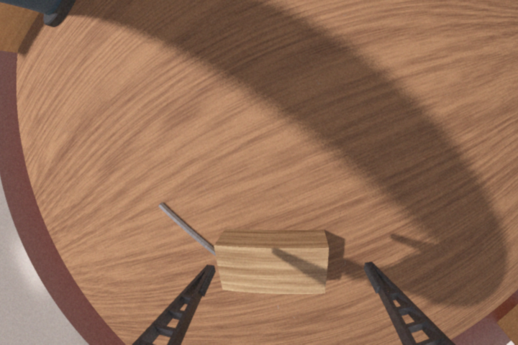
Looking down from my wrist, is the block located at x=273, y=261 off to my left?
yes
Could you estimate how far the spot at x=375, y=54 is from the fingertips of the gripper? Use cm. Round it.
17
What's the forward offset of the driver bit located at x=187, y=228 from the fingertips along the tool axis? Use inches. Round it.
3
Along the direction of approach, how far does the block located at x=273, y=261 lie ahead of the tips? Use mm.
45
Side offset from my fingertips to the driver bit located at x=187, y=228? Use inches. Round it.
left 4
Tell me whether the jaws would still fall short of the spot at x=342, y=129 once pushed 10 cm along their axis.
no
